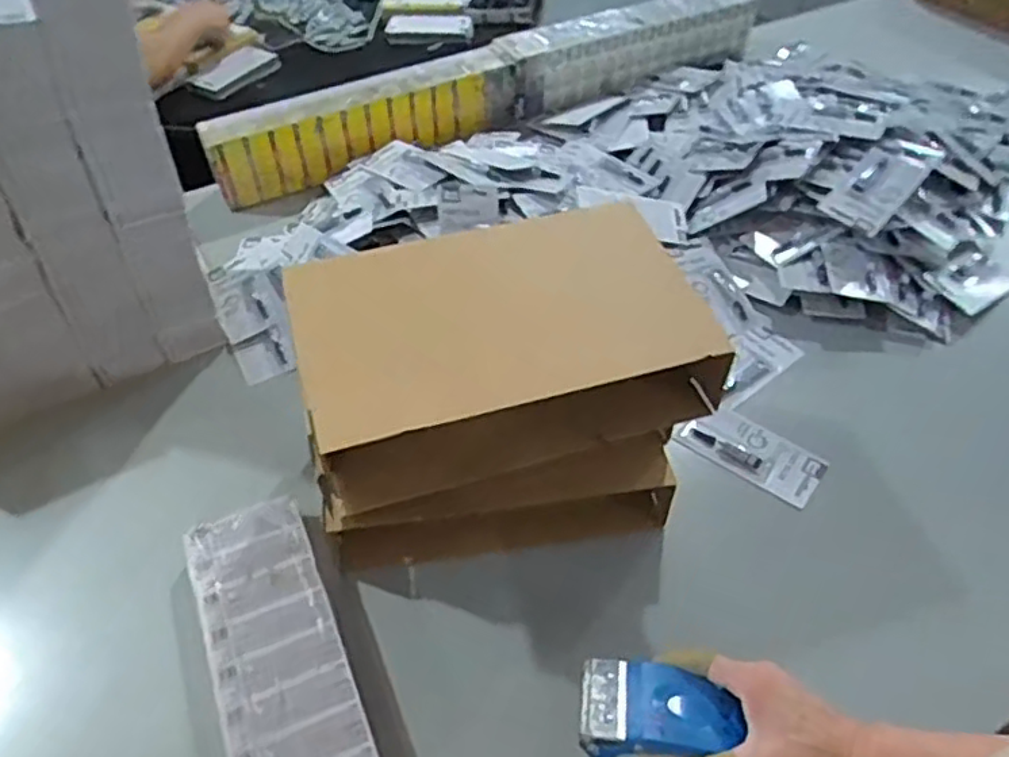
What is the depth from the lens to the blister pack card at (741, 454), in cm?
87.2
